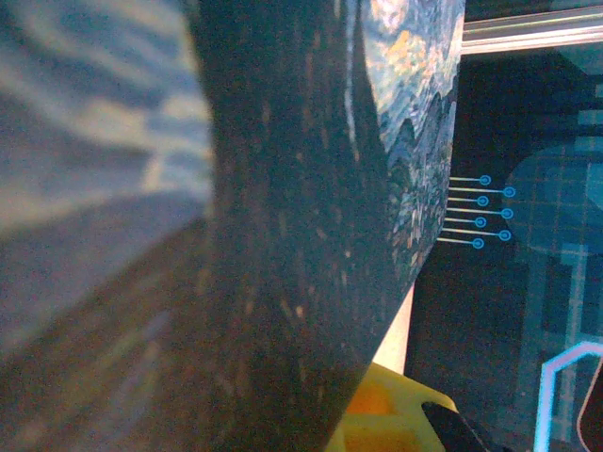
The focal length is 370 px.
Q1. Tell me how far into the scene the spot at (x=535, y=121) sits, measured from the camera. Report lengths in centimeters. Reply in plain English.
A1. The depth of the spot at (x=535, y=121) is 60.8 centimeters.

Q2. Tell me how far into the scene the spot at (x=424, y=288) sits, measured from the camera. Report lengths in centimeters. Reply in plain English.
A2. The depth of the spot at (x=424, y=288) is 65.3 centimeters.

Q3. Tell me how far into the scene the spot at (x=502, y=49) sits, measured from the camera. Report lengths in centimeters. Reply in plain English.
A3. The depth of the spot at (x=502, y=49) is 63.1 centimeters.

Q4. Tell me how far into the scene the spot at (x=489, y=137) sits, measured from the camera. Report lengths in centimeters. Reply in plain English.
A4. The depth of the spot at (x=489, y=137) is 63.6 centimeters.

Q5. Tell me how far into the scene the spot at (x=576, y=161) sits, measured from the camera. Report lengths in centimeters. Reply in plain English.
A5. The depth of the spot at (x=576, y=161) is 57.7 centimeters.

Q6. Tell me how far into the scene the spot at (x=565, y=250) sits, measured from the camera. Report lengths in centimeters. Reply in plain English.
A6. The depth of the spot at (x=565, y=250) is 57.0 centimeters.

